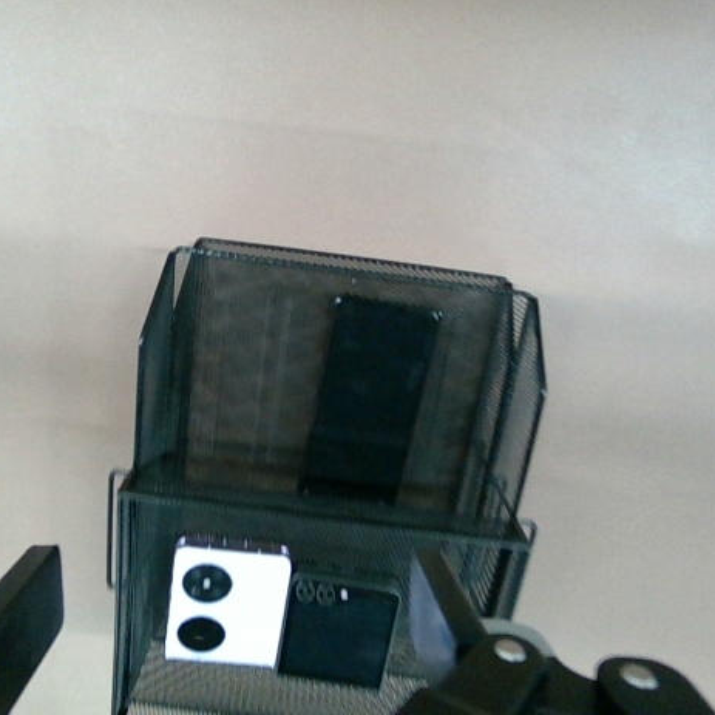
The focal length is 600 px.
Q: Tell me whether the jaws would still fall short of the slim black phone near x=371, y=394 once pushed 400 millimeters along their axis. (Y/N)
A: N
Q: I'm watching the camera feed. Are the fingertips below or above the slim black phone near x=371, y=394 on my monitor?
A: below
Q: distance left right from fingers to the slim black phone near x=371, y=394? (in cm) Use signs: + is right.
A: 8.6
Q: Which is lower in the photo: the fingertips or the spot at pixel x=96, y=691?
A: the spot at pixel x=96, y=691
